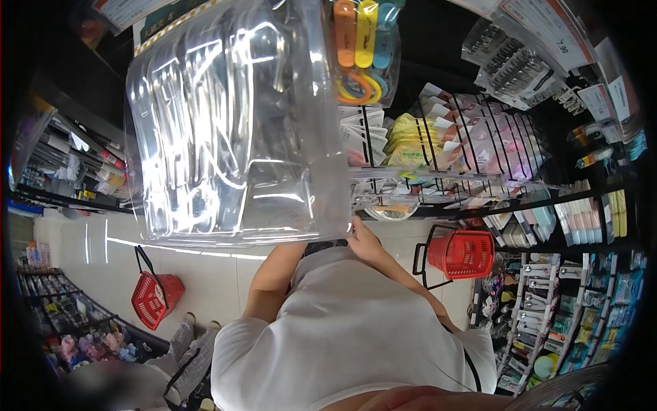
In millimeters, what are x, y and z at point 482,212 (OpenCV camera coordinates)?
(1114, 64, 1268)

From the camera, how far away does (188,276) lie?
1.382m

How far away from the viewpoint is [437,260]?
134.3 cm

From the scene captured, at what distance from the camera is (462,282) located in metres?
1.555

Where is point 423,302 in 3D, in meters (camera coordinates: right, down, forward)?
(0.142, 0.153, 0.279)

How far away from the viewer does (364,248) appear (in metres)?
0.447

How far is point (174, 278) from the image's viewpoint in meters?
1.205

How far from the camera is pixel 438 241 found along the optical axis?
1.335m

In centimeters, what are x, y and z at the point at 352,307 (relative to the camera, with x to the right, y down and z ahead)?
(2.6, 13.3, 24.7)

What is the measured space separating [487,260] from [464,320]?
0.788 meters

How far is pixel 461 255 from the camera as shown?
5.087 ft

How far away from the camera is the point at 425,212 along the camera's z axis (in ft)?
4.565

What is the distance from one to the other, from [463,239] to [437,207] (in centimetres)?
50.2

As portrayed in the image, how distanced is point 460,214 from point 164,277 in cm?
226.3

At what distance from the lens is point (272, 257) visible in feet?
1.312
